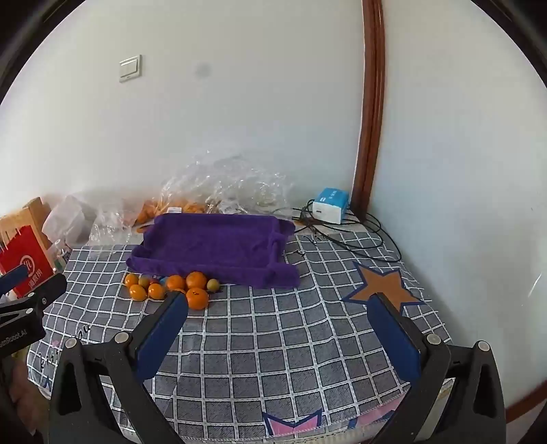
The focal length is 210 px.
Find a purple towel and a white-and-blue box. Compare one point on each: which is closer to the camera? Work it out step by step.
Purple towel: at (236, 248), depth ≈ 48.7 cm
White-and-blue box: at (329, 207), depth ≈ 59.1 cm
Comparison: 48.7 < 59.1
Answer: purple towel
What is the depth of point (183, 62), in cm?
43.3
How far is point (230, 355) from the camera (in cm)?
27.3
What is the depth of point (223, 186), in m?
0.626
